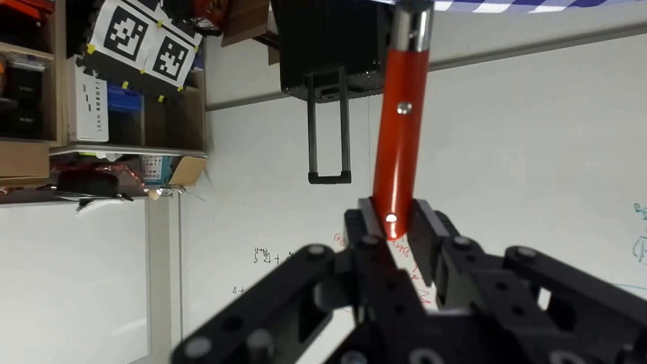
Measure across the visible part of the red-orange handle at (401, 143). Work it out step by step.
Real span ≈ 1.6 cm
Edges: (378, 141), (418, 145)
Span in pixels = √((418 − 378)² + (145 − 141)²) = 40 px
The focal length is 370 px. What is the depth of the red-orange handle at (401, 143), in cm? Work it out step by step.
Depth = focal length × real span ÷ span in pixels = 370 × 1.6 ÷ 40 = 14.8 cm
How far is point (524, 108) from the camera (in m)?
1.169
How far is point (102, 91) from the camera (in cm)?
152.8
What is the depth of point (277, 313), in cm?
9.2
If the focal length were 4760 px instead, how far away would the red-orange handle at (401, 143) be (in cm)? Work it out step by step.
Depth = focal length × real span ÷ span in pixels = 4760 × 1.6 ÷ 40 = 190.4 cm
